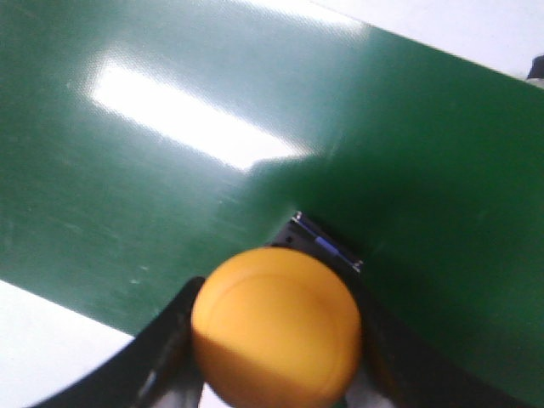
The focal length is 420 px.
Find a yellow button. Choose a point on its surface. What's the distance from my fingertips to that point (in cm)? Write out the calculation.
Where the fingertips would meet: at (279, 308), depth ≈ 11.7 cm
Yellow button: at (278, 333), depth ≈ 8.4 cm
Ahead = object depth − fingertip depth = 8.4 − 11.7 = -3.3 cm
Right of the fingertips ≈ -0.1 cm
Down from the fingertips ≈ -0.4 cm
Straight-line distance = √(ahead² + right² + down²) = √((-3.3)² + (-0.1)² + (-0.4)²) = 3.3 cm
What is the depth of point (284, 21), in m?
0.160
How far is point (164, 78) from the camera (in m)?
0.165
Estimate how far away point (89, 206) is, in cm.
17.0
